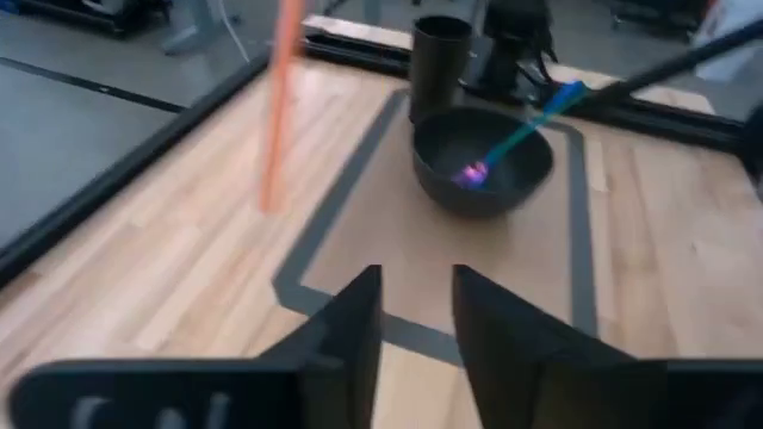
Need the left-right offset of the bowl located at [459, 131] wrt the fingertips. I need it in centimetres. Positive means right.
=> +7.7
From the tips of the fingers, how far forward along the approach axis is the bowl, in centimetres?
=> 37.1
